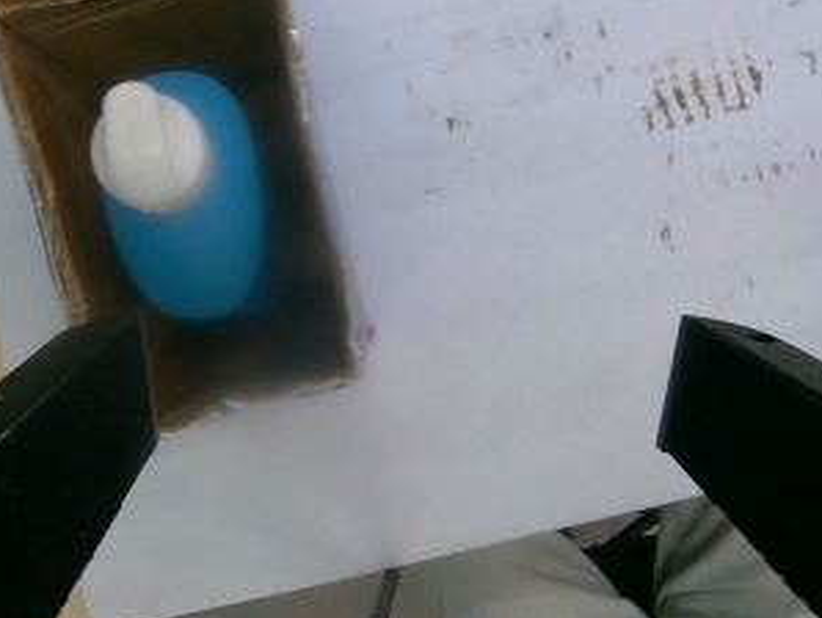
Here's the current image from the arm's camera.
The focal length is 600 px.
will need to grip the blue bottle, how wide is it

0.049 metres

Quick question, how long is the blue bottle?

0.082 metres

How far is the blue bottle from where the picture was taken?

0.167 metres

